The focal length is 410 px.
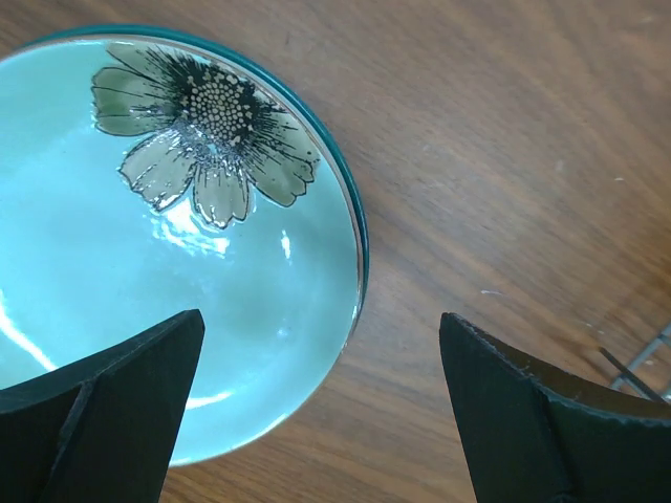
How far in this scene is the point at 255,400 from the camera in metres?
0.208

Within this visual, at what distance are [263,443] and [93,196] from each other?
0.538ft

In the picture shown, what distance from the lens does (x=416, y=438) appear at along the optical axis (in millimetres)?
248

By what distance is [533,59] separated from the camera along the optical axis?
0.198 meters

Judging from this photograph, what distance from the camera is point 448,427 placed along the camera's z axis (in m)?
0.248

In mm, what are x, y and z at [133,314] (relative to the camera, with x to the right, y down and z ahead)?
(-103, 30, 200)

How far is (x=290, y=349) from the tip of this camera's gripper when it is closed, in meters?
0.064

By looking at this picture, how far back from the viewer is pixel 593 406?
2.77 inches

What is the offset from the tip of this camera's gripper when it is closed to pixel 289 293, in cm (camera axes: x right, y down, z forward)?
(-1.8, -0.5, 5.3)

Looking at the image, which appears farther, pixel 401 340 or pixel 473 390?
pixel 401 340

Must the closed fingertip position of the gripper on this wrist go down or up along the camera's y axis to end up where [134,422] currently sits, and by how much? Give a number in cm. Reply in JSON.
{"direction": "down", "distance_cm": 1.7}

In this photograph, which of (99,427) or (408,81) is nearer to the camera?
(99,427)

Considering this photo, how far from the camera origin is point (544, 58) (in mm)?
198

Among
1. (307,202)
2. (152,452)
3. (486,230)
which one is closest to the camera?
(152,452)

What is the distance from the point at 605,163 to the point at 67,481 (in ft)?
0.827

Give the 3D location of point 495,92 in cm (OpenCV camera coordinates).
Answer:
(7.6, -8.0, 20.1)

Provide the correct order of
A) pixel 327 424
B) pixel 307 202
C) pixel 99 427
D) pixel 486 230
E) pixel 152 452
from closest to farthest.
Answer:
pixel 99 427
pixel 152 452
pixel 307 202
pixel 486 230
pixel 327 424

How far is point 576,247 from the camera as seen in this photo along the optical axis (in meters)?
0.224

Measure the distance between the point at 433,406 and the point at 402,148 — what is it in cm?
15.1

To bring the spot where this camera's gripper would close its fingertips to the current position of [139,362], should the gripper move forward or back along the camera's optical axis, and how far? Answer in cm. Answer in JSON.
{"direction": "back", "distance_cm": 4.6}

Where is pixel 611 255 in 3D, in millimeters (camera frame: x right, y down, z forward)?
(151, 0, 227)

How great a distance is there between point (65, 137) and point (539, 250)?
0.784 feet

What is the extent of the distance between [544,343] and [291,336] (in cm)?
14.8

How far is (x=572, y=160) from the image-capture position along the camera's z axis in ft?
0.696

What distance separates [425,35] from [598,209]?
0.130 m

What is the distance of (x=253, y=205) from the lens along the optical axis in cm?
19.4

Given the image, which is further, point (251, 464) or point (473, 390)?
point (251, 464)
